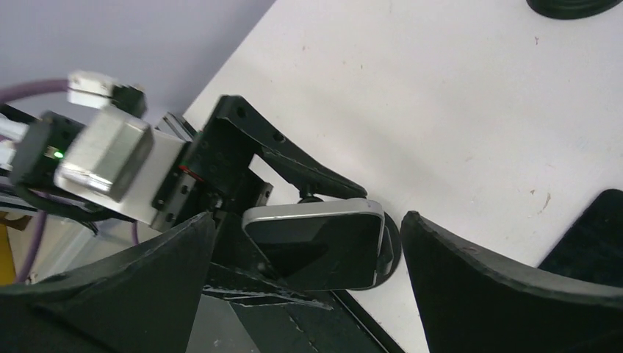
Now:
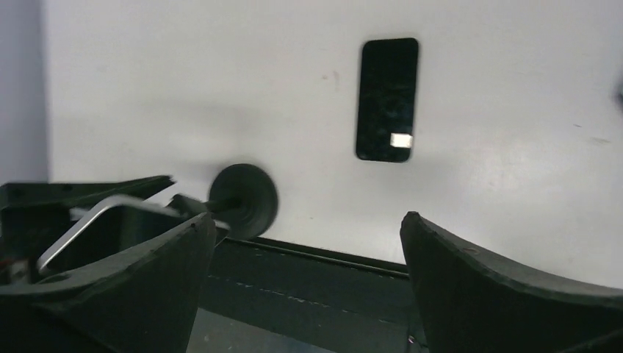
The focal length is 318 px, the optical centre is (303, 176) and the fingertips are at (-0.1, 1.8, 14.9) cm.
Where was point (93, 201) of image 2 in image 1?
[285, 161]
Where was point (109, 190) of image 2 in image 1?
[309, 166]
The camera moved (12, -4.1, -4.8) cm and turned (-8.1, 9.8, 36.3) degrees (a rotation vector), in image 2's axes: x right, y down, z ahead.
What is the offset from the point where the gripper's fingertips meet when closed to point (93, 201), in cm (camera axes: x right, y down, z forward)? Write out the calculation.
Match in image 1: (285, 161)
Lens distortion: small
Without the rotation = (285, 161) rotated by (8.1, -9.8, -36.3) degrees = (212, 149)
Disparity in x = 212 − 93 = 119 px
Pixels from centre = 212 − 303 = -91 px
Depth = (focal length × move right − pixels from centre × move ahead) ÷ disparity = (318 × 12 − (-91) × (-4.8)) ÷ 119 = (3816 − 436.8) ÷ 119 = 3379.2 ÷ 119 = 28.4 cm
Right of the camera ≈ -18.6 cm
Down from the camera ≈ 2.3 cm
From the fingertips = (right, down, depth) − fingertips = (-18.6, 2.3, 28.4) − (-0.1, 1.8, 14.9) = (-18.5, 0.5, 13.5) cm
Between the fingers? no
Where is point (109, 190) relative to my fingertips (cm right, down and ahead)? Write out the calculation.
Match in image 1: (309, 166)
Lens distortion: small
Without the rotation = (309, 166) rotated by (8.1, -9.8, -36.3) degrees = (236, 138)
Disparity in x = 236 − 109 = 127 px
Pixels from centre = 236 − 303 = -67 px
Depth = (focal length × move right − pixels from centre × move ahead) ÷ disparity = (318 × 12 − (-67) × (-4.8)) ÷ 127 = (3816 − 321.6) ÷ 127 = 3494.4 ÷ 127 = 27.5 cm
Right of the camera = (x − centre x) × depth ÷ focal length = (109 − 303) × 27.5 ÷ 318 = -16.8 cm
Down from the camera = (y − centre y) × depth ÷ focal length = (190 − 176) × 27.5 ÷ 318 = 1.2 cm
From the fingertips = (right, down, depth) − fingertips = (-16.8, 1.2, 27.5) − (-0.1, 1.8, 14.9) = (-16.7, -0.6, 12.6) cm
Between the fingers? no
